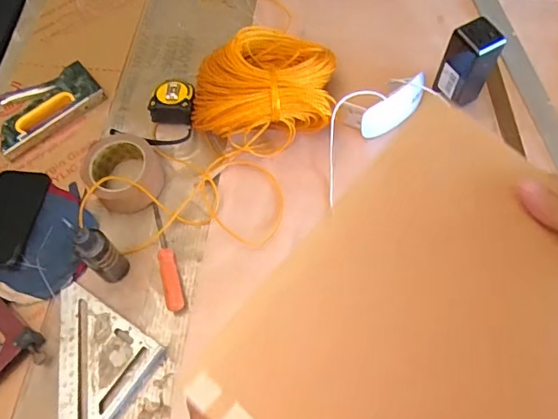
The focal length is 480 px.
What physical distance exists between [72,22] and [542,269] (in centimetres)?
83.8

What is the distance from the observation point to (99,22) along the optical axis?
2.823 feet

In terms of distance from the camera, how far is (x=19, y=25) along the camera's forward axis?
84.3cm

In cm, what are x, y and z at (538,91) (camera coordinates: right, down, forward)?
(39.8, -18.1, 74.0)

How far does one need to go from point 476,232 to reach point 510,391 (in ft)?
0.401

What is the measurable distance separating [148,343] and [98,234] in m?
0.149

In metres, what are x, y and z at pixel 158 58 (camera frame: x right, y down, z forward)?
(-0.205, -0.256, 0.822)

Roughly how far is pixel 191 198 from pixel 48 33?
1.395 ft

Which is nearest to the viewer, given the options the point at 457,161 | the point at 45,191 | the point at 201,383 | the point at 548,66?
the point at 201,383

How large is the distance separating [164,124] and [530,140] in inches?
21.66

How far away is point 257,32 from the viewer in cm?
70.1

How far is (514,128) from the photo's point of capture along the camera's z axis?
2.382 feet

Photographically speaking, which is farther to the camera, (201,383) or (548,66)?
(548,66)

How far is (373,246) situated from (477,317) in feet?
0.329

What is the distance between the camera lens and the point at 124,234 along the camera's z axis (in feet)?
2.231

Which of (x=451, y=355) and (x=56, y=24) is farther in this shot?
(x=56, y=24)

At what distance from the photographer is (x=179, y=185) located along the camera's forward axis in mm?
723

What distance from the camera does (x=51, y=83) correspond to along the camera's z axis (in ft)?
2.601

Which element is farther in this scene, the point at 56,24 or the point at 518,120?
the point at 56,24

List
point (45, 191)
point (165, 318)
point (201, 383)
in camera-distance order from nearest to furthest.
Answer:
point (201, 383) → point (165, 318) → point (45, 191)

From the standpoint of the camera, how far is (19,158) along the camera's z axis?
0.730 m

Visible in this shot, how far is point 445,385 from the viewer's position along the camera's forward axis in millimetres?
387

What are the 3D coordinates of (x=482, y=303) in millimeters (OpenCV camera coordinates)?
(162, 75, 384)
